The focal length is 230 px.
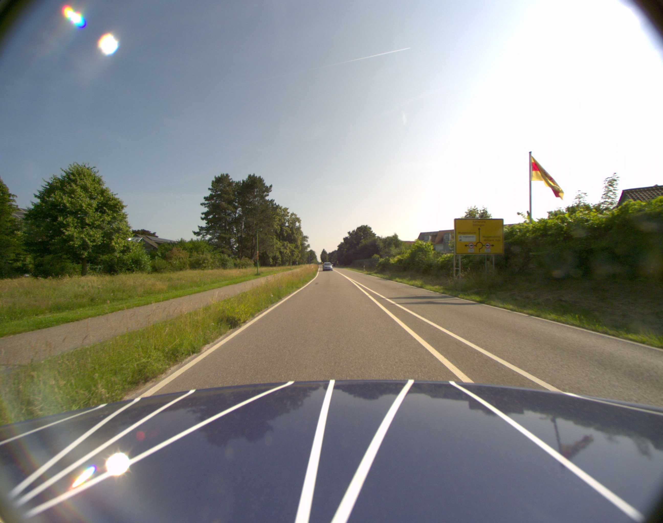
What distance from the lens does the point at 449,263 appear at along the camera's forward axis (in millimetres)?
16667

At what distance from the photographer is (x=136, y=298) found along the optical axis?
371 inches

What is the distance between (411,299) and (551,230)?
6452mm

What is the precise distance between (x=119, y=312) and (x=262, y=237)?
1523 inches

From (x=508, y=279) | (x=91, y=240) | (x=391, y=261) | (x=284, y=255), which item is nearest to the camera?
(x=508, y=279)

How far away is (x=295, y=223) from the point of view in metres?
72.0

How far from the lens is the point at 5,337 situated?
193 inches

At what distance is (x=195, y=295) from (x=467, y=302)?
12.4m

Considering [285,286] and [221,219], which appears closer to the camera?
[285,286]

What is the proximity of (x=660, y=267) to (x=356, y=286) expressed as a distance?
11946 millimetres

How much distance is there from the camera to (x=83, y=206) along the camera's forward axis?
13.8 m

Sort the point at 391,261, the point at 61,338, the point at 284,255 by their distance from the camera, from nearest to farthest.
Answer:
1. the point at 61,338
2. the point at 391,261
3. the point at 284,255

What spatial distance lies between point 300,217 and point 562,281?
67016 millimetres

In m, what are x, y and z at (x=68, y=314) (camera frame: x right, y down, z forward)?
(-7.85, 1.49, 6.91)

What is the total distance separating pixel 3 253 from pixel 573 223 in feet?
116

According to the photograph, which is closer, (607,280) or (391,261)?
(607,280)

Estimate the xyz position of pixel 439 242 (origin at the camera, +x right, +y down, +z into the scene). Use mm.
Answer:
(28154, -5704, 61258)

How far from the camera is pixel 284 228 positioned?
68.1m

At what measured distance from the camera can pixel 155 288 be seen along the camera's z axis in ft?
35.4

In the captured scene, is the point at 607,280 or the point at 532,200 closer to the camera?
the point at 607,280

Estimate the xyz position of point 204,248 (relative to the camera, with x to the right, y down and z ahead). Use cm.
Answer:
(-2077, -252, 3762)

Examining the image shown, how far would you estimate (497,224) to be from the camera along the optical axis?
37.1ft

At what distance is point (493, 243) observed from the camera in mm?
11291
